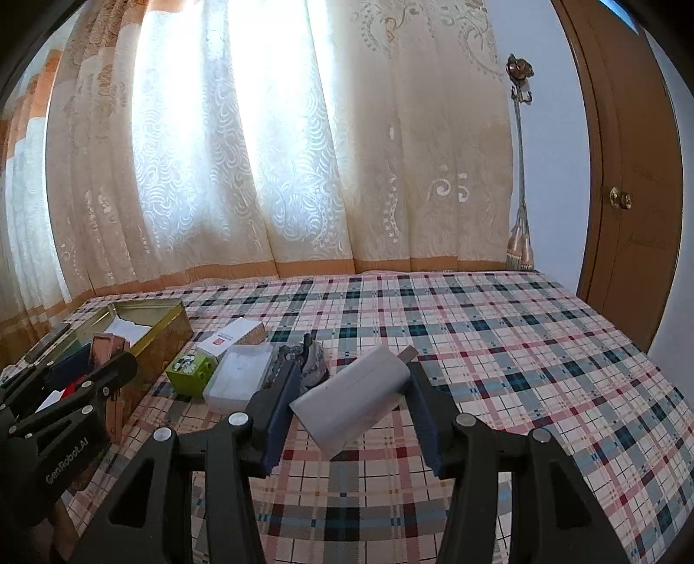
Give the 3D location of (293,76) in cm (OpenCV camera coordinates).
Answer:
(-9.1, -35.9, 31.2)

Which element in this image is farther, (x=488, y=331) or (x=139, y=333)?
(x=139, y=333)

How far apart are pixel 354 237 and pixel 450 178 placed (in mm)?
201

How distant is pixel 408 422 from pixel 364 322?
164mm

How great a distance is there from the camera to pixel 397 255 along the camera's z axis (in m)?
0.47

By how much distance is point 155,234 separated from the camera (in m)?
0.44

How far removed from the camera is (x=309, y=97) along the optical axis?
0.33m

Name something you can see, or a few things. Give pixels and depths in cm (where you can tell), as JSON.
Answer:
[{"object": "white carton", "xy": [230, 336], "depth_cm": 27.7}, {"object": "wooden door", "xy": [629, 173]}, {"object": "charger", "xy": [353, 401], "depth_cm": 9.3}, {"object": "lime-green studded cube", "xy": [191, 373], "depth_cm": 21.0}, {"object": "frosted plastic case", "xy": [238, 382], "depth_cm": 21.5}]

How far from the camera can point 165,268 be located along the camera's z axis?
1.557ft

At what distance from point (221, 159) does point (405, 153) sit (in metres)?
0.31

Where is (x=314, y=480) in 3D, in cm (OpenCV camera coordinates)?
(-2.4, 12.3, 15.1)

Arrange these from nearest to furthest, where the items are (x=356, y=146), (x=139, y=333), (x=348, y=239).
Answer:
(x=139, y=333)
(x=356, y=146)
(x=348, y=239)

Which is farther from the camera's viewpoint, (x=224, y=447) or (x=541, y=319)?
(x=541, y=319)

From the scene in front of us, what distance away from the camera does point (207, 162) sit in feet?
1.28

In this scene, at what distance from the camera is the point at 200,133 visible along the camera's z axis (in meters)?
0.36

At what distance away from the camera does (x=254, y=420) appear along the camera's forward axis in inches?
2.92

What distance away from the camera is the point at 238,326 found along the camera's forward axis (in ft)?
0.97

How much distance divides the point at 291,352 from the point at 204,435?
17.8 cm
